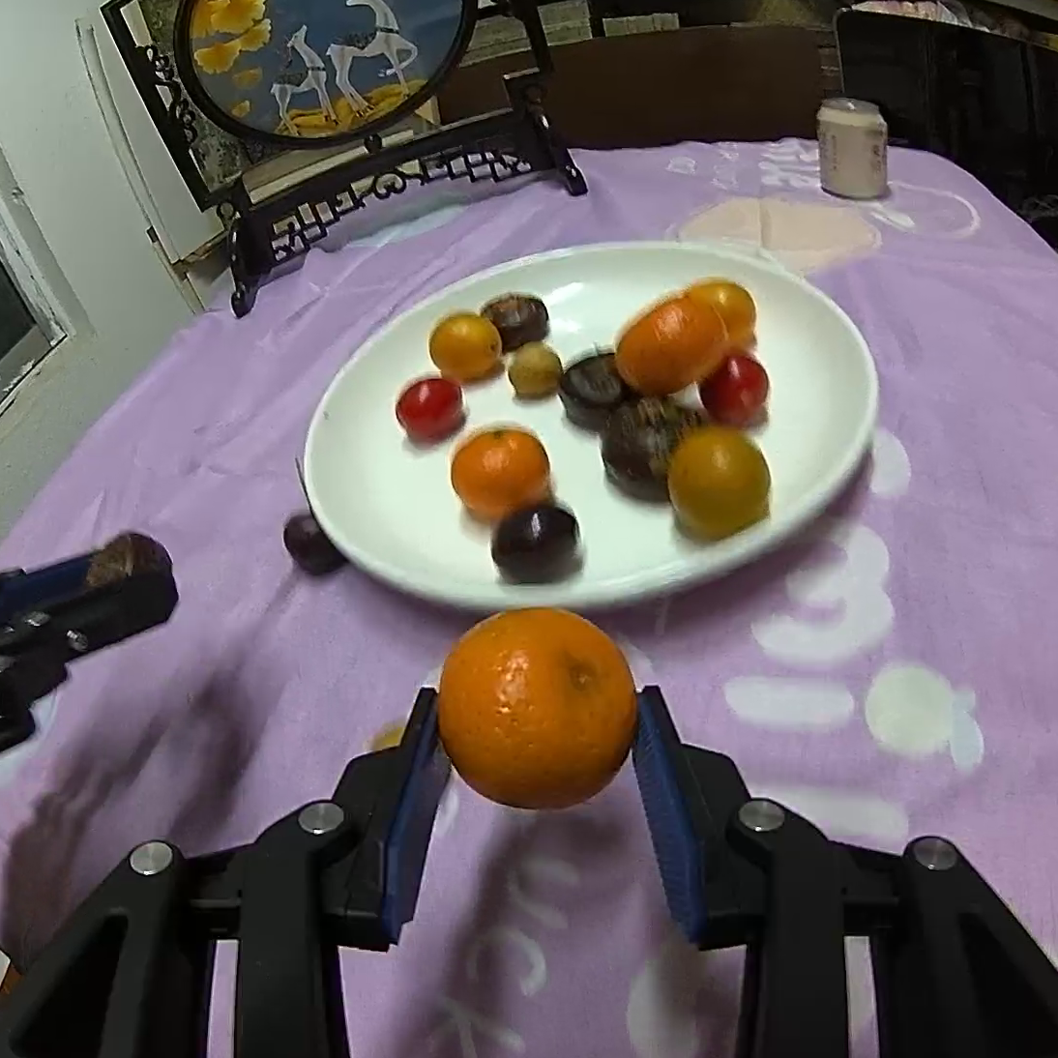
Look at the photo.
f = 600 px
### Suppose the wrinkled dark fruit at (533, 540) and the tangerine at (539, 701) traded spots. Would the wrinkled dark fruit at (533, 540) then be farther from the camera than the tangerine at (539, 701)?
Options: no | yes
no

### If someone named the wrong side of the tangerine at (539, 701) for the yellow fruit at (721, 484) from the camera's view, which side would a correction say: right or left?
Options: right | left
right

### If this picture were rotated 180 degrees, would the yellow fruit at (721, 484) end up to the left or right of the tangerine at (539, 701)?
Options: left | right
left

